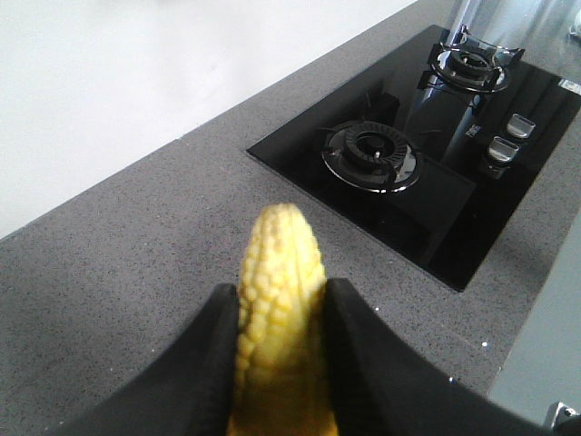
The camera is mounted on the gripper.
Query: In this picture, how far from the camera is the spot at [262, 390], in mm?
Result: 106 mm or so.
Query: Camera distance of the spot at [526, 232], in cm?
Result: Its depth is about 68.8 cm.
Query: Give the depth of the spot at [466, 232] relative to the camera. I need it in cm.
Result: It's roughly 67.2 cm from the lens.
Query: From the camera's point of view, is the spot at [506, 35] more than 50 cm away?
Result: Yes
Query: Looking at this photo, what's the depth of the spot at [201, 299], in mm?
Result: Around 560 mm.
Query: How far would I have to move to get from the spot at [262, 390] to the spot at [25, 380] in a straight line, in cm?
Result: It's about 48.4 cm.
